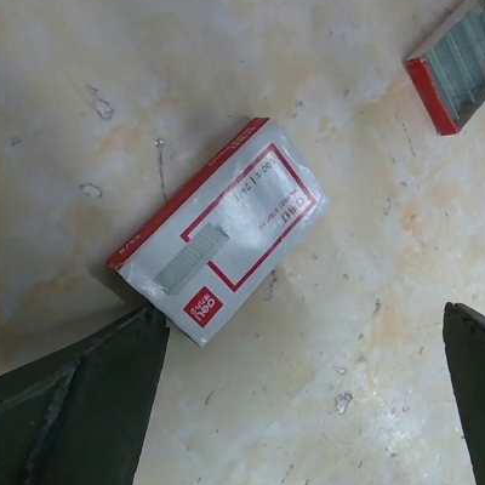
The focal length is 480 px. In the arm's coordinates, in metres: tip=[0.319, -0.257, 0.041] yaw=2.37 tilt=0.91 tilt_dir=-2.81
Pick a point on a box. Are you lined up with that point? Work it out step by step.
Box: at (197, 260)
Spot straight below the gripper: (265, 301)
Error right in the image ≈ -0.029 m
Error up in the image ≈ 0.017 m
Image right, in the arm's axes = (cos(yaw), sin(yaw)) = (cos(2.37), sin(2.37)) = (-0.717, 0.697)
Image up, in the arm's axes = (-sin(yaw), cos(yaw)) = (-0.697, -0.717)
Move = error right × image right + error up × image up = -0.029 × (-0.717, 0.697) + 0.017 × (-0.697, -0.717) = (0.009, -0.032) m
Target = tip + move = (0.319, -0.257) + (0.009, -0.032) = (0.328, -0.289) m
Distance to move = √(0.009² + (-0.032)²) = 0.033 m
Lined up (within 0.02 m)? 0.033 ≥ 0.02, so no
